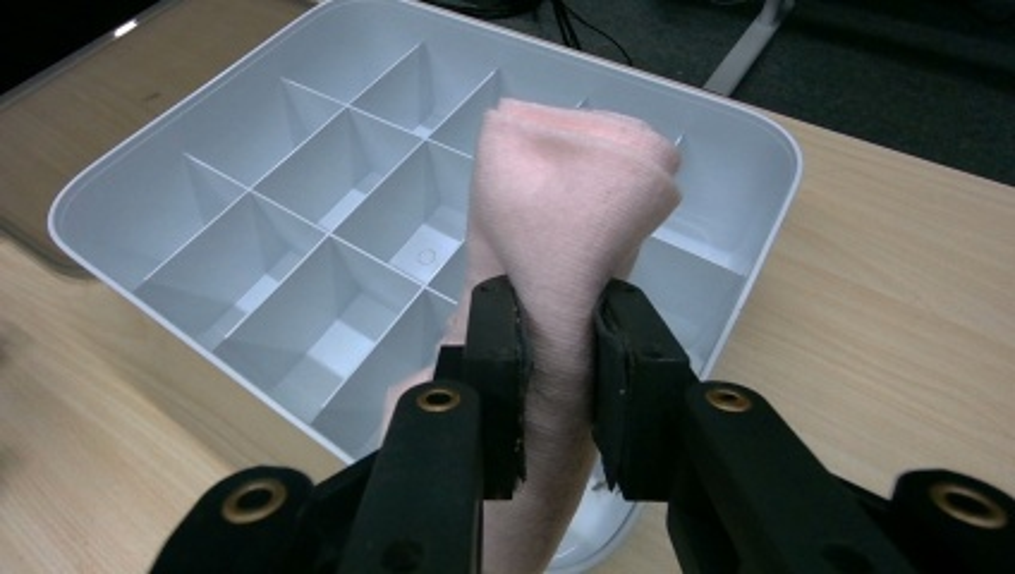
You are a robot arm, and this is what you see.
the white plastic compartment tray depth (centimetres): 27.3
